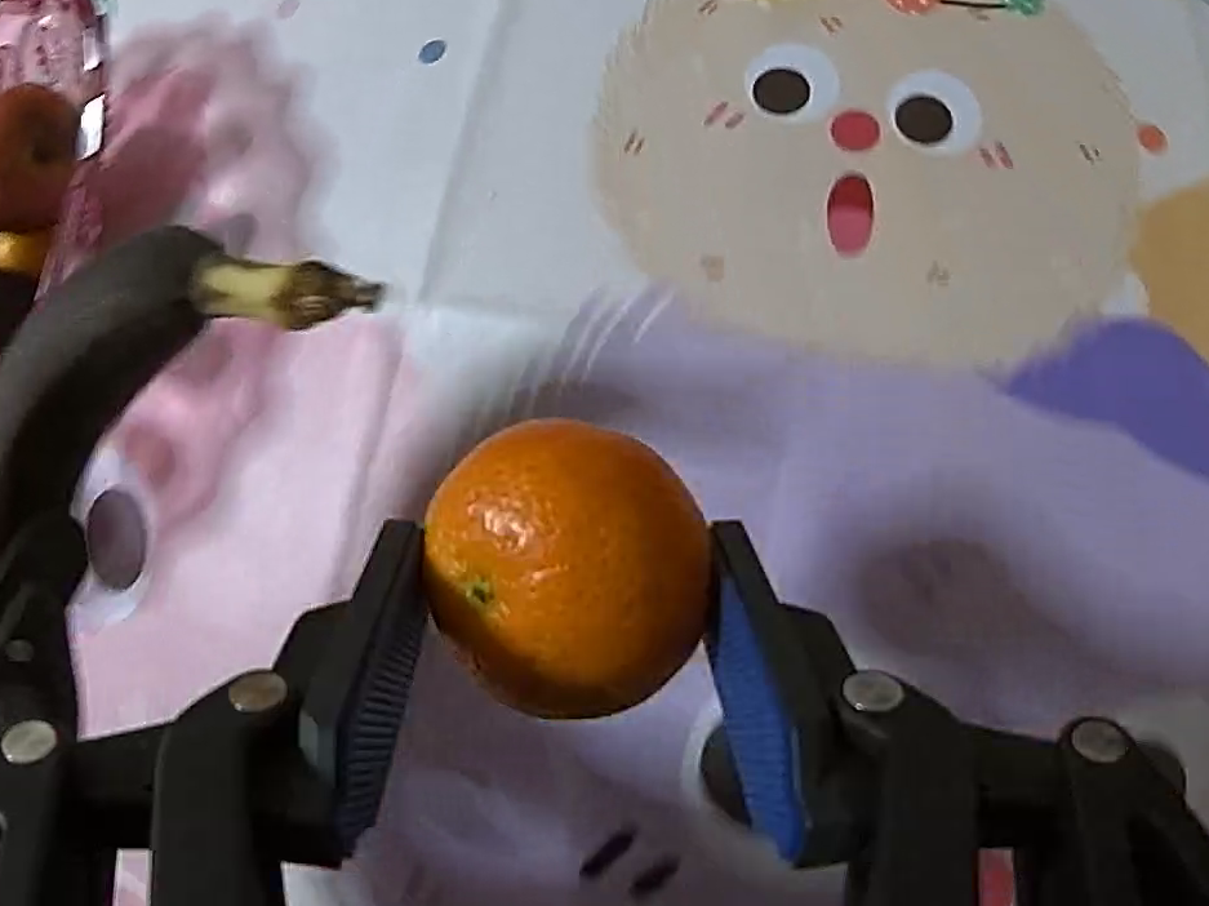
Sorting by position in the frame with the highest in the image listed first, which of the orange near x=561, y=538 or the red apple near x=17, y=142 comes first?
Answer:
the red apple
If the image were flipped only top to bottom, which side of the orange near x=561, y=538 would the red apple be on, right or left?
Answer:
left
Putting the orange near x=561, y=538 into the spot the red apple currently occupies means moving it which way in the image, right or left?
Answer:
left
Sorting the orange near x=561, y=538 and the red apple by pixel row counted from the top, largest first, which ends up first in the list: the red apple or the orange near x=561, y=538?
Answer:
the orange
